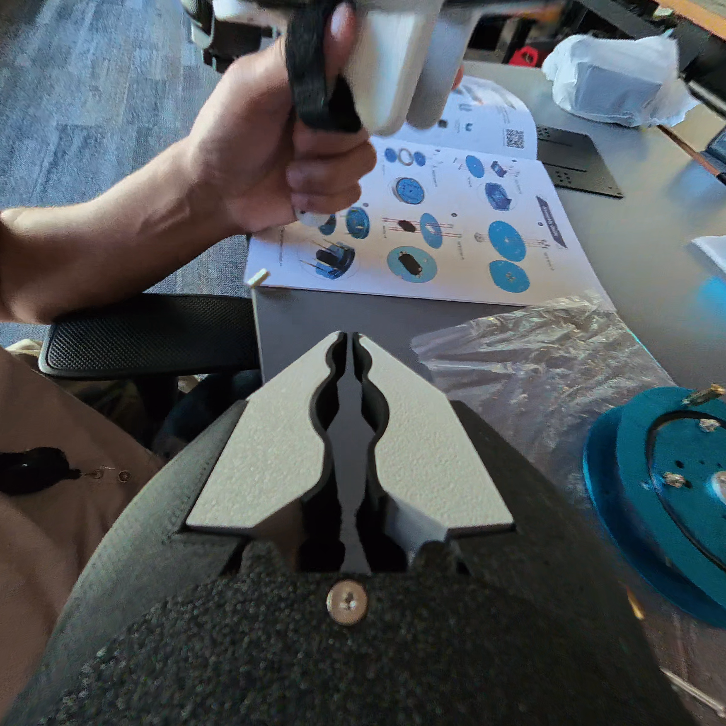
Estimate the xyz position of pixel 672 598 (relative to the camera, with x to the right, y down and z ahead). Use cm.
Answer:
(15.2, 11.7, 16.6)

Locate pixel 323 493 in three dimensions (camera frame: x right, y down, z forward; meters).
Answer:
(-0.009, 0.028, 0.070)

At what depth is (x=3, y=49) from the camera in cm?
168.8

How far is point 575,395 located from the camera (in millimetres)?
223

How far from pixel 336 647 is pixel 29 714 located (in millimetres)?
40

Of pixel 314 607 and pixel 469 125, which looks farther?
pixel 469 125

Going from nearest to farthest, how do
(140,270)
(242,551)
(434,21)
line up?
(242,551) → (434,21) → (140,270)

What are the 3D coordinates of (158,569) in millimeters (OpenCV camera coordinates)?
(-35, 36, 55)

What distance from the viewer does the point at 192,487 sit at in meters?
0.069

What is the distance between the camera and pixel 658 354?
0.258 meters

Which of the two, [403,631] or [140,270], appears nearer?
[403,631]

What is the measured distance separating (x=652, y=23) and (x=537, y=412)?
6.142 feet

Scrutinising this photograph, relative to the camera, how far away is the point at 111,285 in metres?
0.255

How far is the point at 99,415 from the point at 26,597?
5.49 inches

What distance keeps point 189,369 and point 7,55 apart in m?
2.634

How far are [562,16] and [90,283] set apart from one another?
3621mm

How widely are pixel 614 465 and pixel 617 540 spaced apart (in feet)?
0.140

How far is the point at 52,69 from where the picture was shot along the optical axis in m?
1.672

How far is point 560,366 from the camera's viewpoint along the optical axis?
234mm

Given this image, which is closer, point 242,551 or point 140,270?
point 242,551

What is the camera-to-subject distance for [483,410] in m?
0.205

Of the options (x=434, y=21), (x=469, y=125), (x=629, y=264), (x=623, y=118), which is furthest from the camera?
(x=623, y=118)

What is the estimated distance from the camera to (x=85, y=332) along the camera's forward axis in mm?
271
